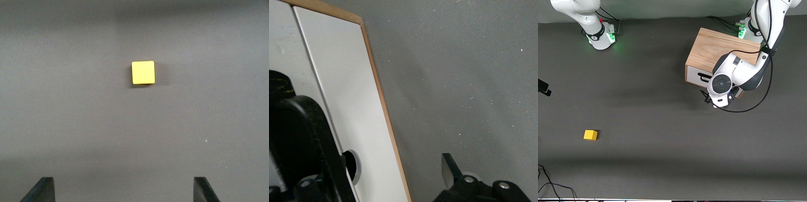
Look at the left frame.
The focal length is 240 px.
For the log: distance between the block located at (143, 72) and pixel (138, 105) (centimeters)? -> 9.8 centimeters
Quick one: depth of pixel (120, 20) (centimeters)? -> 57.6 centimeters
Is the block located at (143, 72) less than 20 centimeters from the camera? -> nope
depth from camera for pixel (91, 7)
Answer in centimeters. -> 57.7 centimeters
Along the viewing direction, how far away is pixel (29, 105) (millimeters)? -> 614 millimeters
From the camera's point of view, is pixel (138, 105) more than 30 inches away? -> nope
